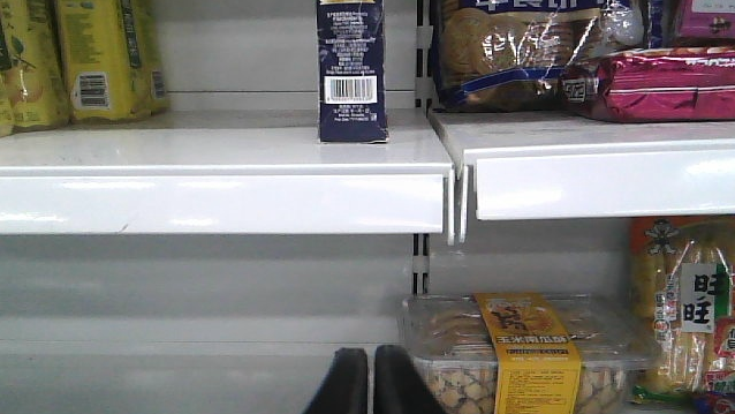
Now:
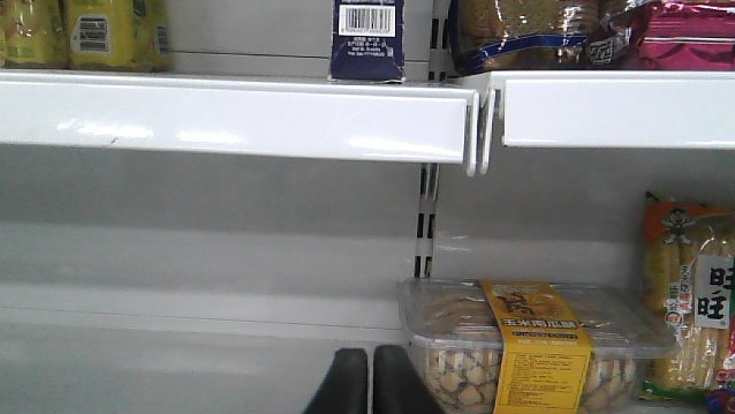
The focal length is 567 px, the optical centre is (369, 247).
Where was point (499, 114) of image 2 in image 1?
[473, 187]
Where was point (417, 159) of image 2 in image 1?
[400, 230]
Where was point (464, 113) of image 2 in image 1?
[442, 185]
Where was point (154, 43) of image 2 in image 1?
[151, 89]
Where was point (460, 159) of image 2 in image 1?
[440, 230]
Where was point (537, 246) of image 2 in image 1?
[529, 258]
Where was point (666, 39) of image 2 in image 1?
[631, 91]
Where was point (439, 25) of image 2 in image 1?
[423, 55]
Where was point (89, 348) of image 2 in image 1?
[105, 378]
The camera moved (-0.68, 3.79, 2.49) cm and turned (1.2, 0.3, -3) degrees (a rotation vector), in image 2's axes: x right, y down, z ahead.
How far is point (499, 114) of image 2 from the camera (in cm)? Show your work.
Same point in image 1: (473, 187)
Lens distortion: small
Corrected for the turn = (473, 187) rotated by (-1.2, -0.3, 3) degrees = (472, 204)
Parallax in y = 204 - 114 = 90 px
Pixels from centre = 204 - 247 = -43 px
Depth = (focal length · move down - pixels from centre · move ahead) / parallax = (567 · 3.79 - (-43) · 2.49) / 90 = (2148.93 - (-107.07)) / 90 = 2256 / 90 = 25.1 cm
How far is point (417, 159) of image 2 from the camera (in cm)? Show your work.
Same point in image 1: (400, 230)
Lens distortion: small
Corrected for the turn = (400, 230) rotated by (-1.2, -0.3, 3) degrees = (398, 243)
Parallax in y = 243 - 159 = 84 px
Pixels from centre = 243 - 247 = -4 px
Depth = (focal length · move down - pixels from centre · move ahead) / parallax = (567 · 3.79 - (-4) · 2.49) / 84 = (2148.93 - (-9.96)) / 84 = 2158.89 / 84 = 25.7 cm
